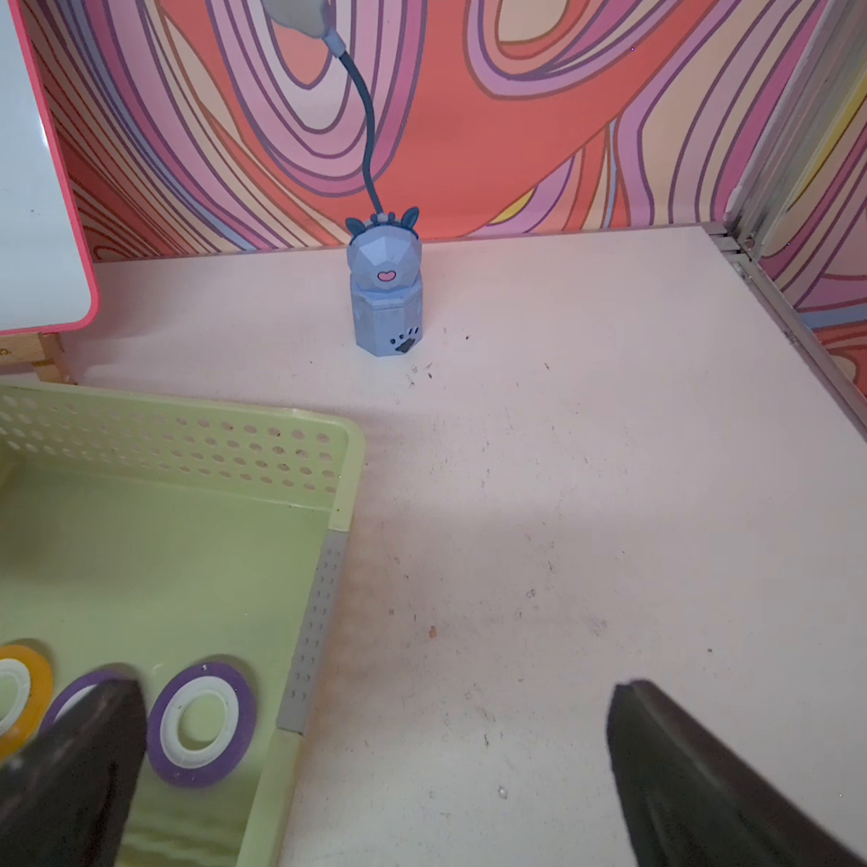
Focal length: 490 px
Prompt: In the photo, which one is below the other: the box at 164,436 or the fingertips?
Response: the fingertips

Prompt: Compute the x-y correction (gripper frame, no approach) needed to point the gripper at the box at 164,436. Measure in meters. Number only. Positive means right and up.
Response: -0.145, -0.054

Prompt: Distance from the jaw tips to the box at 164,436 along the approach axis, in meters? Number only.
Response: 0.215

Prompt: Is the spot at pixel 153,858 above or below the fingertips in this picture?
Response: below

